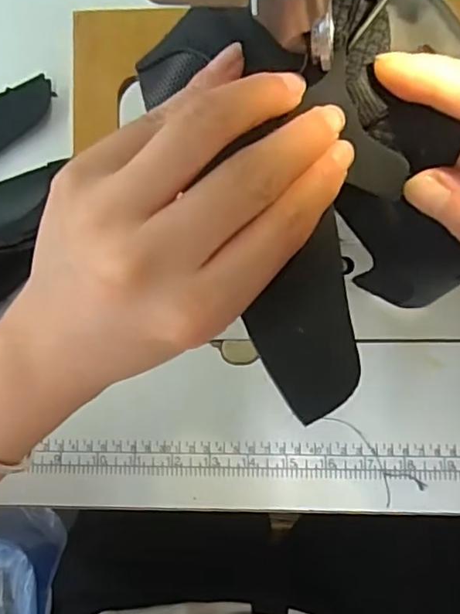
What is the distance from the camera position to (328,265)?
0.644ft

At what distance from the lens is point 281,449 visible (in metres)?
0.363

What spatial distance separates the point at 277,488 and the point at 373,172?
22.2 centimetres

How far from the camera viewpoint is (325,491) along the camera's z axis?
0.357 meters

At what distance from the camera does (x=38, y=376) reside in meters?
0.218

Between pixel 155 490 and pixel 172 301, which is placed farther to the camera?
pixel 155 490

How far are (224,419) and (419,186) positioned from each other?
0.678ft

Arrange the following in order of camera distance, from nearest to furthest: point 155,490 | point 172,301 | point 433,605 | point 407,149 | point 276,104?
point 172,301 → point 276,104 → point 407,149 → point 155,490 → point 433,605

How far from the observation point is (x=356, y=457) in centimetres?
36.4

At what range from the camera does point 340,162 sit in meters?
0.205

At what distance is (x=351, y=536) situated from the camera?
53.6cm

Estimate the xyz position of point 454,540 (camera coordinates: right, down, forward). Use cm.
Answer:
(21.4, 22.5, 52.7)

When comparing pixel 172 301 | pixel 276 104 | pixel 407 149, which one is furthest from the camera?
pixel 407 149

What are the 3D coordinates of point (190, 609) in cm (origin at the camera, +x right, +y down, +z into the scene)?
(-3.2, 25.3, 43.4)

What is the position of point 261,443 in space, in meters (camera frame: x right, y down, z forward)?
(0.021, 0.092, 0.364)

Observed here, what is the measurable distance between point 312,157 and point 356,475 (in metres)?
0.236

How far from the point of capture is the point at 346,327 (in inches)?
7.30

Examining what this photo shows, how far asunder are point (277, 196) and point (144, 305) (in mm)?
55

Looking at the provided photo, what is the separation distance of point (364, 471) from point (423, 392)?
0.065 m

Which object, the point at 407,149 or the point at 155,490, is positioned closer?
the point at 407,149

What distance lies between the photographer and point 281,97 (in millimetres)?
196

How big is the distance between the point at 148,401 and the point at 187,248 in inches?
8.83

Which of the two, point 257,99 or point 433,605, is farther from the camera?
point 433,605
